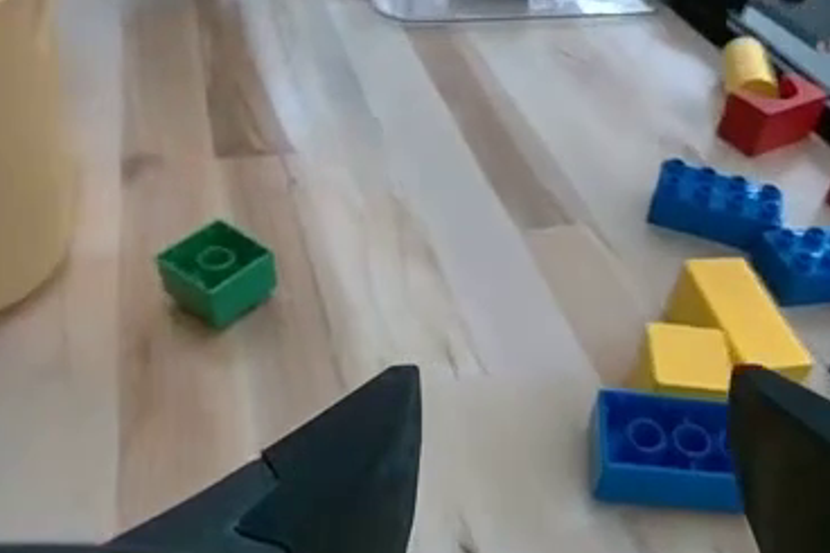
[request] Should you shift left or right to be lined up with the single green block?
[reply] Should be left.
[request] I want to know how far the single green block is from the camera.
[reply] Around 27.9 cm.
